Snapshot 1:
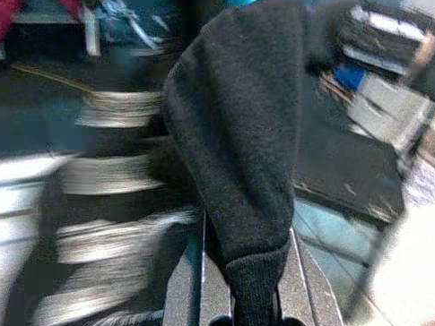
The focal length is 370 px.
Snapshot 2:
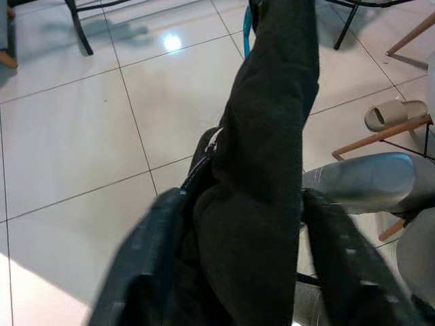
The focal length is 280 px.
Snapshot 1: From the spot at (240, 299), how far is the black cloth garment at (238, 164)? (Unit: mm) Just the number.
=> 28
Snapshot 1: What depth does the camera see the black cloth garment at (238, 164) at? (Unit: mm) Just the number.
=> 81
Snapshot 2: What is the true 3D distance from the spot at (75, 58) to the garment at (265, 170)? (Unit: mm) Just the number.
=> 1336
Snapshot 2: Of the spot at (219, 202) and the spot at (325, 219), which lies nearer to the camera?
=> spot at (325, 219)
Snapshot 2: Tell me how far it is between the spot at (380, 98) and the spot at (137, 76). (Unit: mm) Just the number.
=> 986
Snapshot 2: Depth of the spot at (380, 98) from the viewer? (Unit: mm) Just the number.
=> 1089
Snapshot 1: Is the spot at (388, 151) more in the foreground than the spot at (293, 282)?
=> no
